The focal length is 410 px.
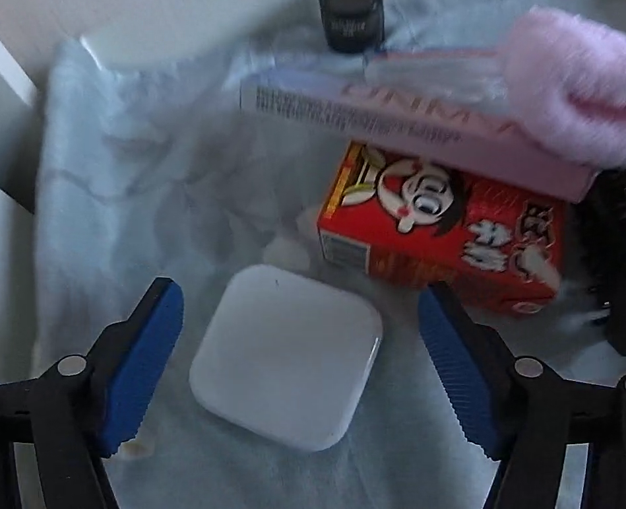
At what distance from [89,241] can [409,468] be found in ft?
0.60

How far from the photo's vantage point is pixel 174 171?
21.6 centimetres

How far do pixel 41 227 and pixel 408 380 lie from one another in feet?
0.60

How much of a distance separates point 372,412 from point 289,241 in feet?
0.29

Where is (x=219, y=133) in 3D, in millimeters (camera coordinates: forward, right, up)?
(223, -54, 70)

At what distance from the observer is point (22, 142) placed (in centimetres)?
21.0

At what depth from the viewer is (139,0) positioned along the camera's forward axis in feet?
0.66

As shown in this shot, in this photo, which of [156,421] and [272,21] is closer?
[156,421]

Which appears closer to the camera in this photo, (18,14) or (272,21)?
(18,14)

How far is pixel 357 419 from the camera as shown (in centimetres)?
15.8

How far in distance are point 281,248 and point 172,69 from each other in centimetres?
15.6

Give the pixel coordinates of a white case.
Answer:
(285, 365)

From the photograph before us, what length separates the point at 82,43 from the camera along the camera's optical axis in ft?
0.68

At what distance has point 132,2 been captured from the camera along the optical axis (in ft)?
0.66

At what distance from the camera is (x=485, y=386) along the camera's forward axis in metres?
0.07

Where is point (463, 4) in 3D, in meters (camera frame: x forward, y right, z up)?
(0.216, 0.102, 0.161)

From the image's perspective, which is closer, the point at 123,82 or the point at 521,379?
the point at 521,379

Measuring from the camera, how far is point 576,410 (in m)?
0.06
